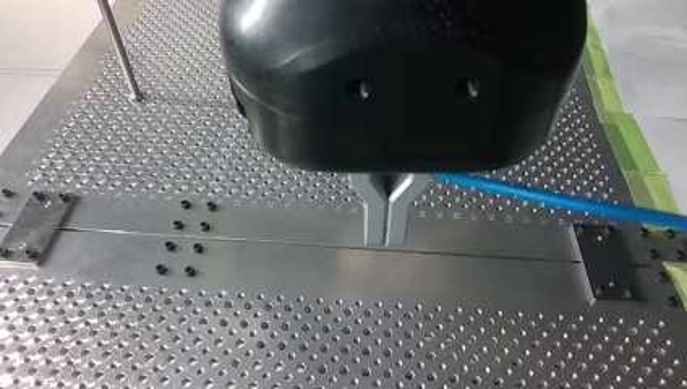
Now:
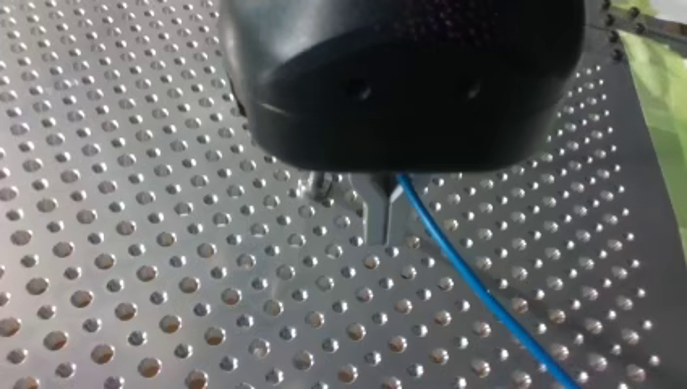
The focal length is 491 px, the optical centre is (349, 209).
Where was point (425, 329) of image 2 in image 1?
out of view
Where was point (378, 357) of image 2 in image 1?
out of view
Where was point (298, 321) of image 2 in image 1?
out of view
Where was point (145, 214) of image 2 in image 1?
out of view
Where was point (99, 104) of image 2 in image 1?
out of view
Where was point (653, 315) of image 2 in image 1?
out of view
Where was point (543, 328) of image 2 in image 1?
out of view
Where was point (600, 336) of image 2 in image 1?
out of view
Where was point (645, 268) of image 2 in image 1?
out of view
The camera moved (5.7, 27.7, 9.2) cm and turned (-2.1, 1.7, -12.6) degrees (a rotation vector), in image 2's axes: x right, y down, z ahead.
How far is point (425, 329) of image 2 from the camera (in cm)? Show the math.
Same point in image 1: out of view, so can't triangulate
Depth ≈ 23.8 cm
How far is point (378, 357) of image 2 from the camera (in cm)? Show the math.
Same point in image 1: out of view, so can't triangulate
Depth ≈ 22.6 cm
